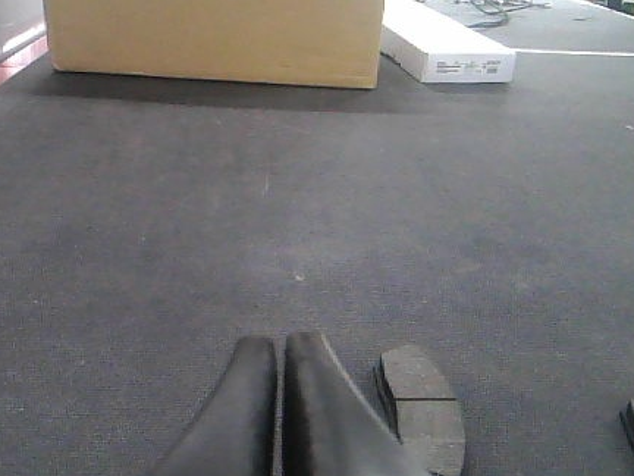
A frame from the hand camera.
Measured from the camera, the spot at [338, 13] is 96.4cm away.
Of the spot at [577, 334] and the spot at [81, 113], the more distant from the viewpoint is the spot at [81, 113].
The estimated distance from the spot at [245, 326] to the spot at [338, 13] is 62.5cm.
